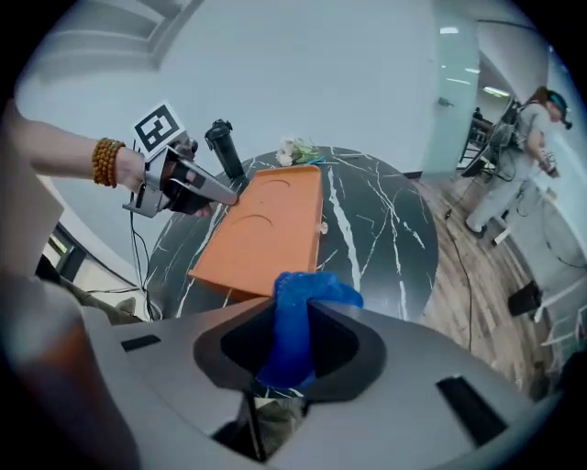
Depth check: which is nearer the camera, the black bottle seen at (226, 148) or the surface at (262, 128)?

the black bottle seen at (226, 148)

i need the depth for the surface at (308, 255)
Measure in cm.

15.3 centimeters

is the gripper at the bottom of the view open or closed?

it looks closed around something blue.

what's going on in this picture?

a gripper holds a blue cloth-like item near an orange tray on a dark marbled table, while a hand wearing a second device reaches the tray from the left and another person stands in the background on the right.

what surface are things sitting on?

a dark round table with white marble-like veins

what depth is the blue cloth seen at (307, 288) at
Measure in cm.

10.3 centimeters

